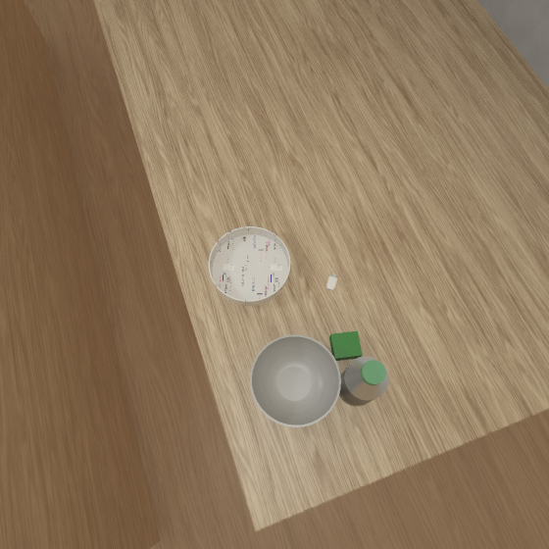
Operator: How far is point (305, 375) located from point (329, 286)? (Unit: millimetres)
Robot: approximately 152 millimetres
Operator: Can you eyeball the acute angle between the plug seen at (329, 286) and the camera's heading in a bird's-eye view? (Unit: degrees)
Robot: approximately 18 degrees
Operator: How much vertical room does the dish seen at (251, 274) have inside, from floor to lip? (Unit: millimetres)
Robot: approximately 23 millimetres
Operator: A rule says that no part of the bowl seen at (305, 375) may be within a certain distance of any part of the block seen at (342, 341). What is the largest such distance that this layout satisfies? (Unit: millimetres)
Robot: approximately 12 millimetres
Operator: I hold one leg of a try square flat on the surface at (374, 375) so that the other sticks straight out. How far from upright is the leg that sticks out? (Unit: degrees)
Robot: approximately 0 degrees
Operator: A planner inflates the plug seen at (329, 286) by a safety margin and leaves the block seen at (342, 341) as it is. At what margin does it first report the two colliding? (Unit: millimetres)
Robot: approximately 77 millimetres
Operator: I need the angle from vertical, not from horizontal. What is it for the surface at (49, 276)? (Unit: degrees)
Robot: approximately 0 degrees
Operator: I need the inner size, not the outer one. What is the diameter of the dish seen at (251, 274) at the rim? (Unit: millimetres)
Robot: approximately 131 millimetres
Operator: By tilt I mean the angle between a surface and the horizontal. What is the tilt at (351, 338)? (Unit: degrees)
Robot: approximately 0 degrees
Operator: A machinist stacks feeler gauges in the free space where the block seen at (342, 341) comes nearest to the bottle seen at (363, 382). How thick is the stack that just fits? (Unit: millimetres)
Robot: approximately 15 millimetres
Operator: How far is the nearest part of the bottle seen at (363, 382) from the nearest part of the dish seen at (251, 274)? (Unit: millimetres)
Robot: approximately 161 millimetres
